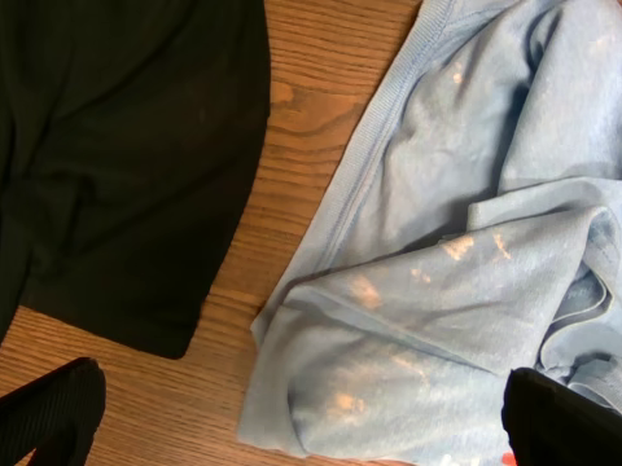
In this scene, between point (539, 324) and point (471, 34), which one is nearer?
point (539, 324)

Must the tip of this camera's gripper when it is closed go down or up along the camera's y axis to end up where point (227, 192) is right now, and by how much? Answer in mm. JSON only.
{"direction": "up", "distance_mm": 57}

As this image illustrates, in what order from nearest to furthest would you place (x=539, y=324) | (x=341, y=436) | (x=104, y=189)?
(x=539, y=324)
(x=341, y=436)
(x=104, y=189)

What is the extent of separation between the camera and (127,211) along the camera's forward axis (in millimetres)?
239

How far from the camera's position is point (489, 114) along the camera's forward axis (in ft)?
0.74

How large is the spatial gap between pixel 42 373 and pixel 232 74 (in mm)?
217

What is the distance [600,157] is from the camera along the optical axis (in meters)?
0.21

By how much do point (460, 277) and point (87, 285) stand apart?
20.6 centimetres

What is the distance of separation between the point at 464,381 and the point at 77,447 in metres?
0.17

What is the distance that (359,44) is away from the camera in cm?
23.6

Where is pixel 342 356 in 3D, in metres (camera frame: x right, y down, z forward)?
(0.016, 0.064, 0.217)

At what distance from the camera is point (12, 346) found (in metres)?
0.26

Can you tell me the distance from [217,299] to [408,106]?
6.11 inches

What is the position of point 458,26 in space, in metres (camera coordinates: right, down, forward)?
(0.080, -0.112, 0.228)

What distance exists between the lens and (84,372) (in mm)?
88

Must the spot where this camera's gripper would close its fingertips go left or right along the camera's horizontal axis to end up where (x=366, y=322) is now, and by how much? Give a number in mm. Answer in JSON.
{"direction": "right", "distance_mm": 30}

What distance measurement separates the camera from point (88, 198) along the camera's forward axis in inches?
9.33

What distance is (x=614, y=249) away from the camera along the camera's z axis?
195 millimetres

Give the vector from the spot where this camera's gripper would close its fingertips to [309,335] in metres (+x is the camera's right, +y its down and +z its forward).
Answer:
(0.001, 0.020, 0.125)

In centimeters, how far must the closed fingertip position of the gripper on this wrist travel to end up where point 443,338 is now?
12.8

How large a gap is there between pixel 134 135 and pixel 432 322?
19.0 centimetres

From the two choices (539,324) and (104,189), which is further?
(104,189)

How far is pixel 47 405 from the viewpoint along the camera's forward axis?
0.247 ft

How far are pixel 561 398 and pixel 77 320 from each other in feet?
0.83

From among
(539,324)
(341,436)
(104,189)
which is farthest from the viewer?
(104,189)

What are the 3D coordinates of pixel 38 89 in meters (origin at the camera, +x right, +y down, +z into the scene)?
(-0.151, -0.079, 0.230)
